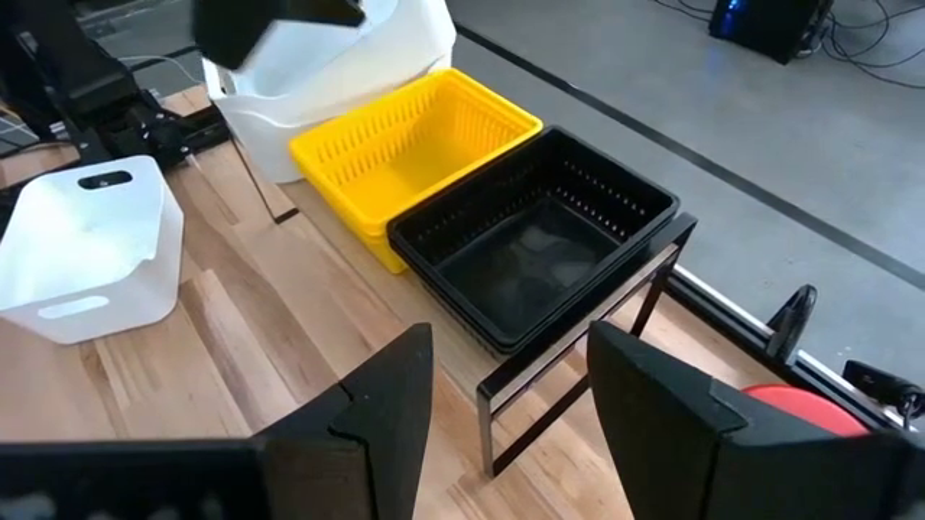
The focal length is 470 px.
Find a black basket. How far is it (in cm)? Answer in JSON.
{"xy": [515, 244], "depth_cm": 33.8}
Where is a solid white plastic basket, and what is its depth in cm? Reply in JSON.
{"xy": [91, 244], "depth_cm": 56.5}
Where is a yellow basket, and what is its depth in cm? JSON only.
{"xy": [386, 153], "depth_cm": 38.8}
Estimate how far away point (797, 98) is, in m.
2.199
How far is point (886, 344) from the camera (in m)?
1.398
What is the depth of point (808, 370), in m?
0.424
